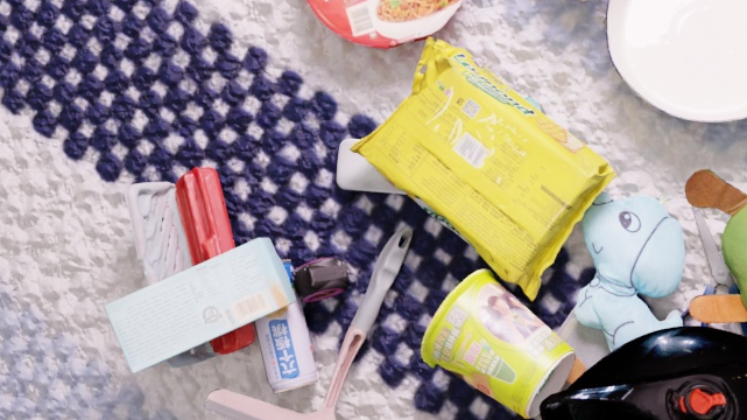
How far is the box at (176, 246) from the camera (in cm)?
113.7
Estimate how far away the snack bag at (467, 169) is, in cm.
107.7
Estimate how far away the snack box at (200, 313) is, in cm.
107.8
